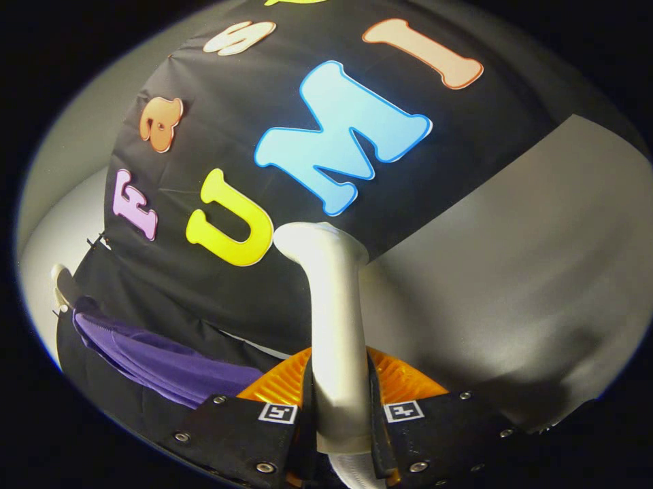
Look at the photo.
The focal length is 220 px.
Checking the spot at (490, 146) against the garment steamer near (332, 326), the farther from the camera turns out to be the spot at (490, 146).
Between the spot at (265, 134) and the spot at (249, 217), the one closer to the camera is the spot at (265, 134).
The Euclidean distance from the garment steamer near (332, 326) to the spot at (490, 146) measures 52.9 centimeters.
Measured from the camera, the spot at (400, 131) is 39.6 centimeters away.
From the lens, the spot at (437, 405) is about 5.6 centimeters away.
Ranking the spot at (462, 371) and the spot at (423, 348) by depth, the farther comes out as the spot at (423, 348).
